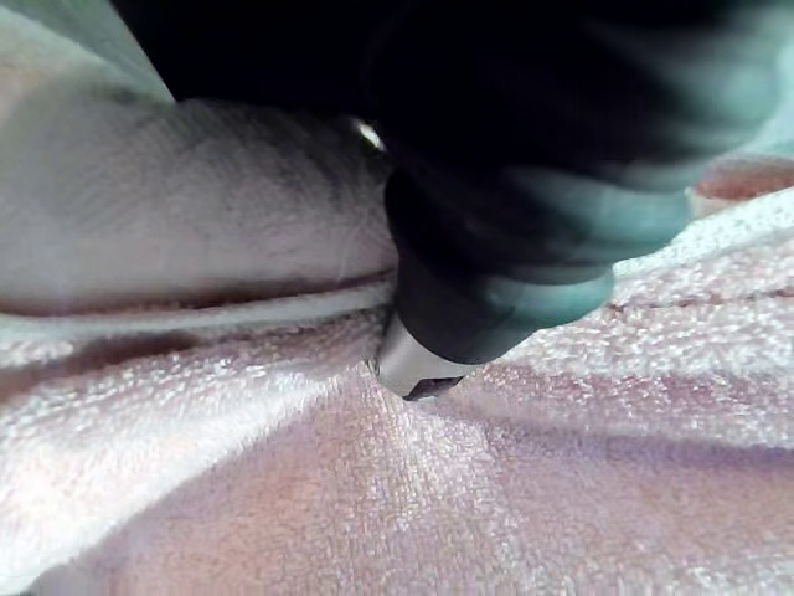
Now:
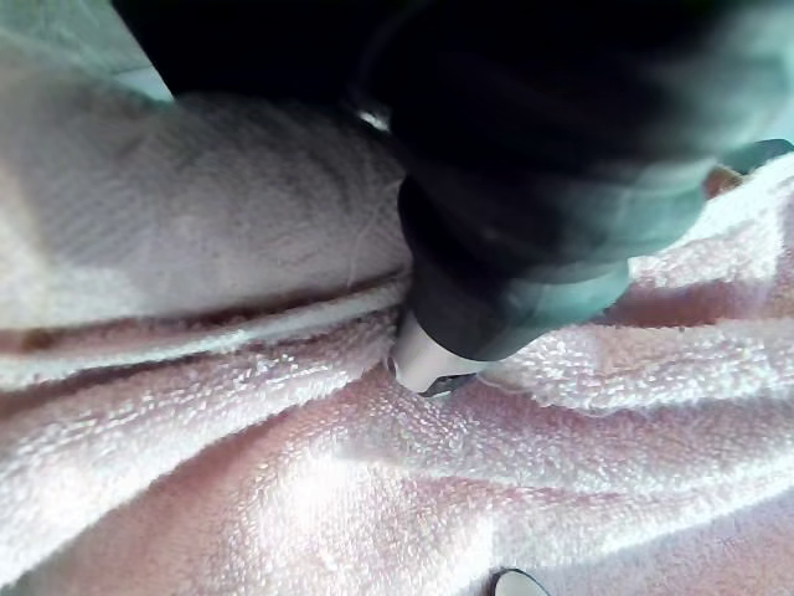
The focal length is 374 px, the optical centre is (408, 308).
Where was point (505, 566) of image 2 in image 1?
out of view
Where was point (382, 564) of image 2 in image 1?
out of view
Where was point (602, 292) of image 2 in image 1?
moved
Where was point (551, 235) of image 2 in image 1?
on the gripper
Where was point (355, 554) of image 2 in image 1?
out of view
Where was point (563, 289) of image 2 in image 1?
moved
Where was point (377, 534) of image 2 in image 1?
out of view
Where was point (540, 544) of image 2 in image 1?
out of view
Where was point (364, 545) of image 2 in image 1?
out of view
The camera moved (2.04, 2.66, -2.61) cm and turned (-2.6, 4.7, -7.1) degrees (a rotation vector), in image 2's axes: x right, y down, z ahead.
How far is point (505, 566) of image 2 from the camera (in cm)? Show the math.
Match in image 1: out of view, so can't triangulate
Depth by eye ≈ 10.0 cm
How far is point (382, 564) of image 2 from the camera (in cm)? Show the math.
Match in image 1: out of view, so can't triangulate
Depth by eye ≈ 9.8 cm
